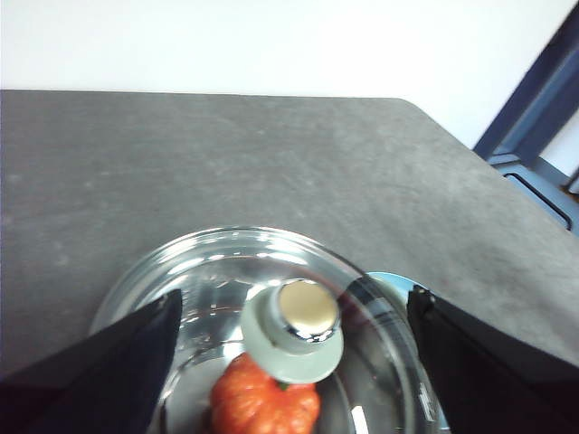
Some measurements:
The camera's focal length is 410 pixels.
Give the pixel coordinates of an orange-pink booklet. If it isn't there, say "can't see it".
can't see it

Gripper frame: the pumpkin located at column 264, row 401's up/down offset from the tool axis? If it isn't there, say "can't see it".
140mm down.

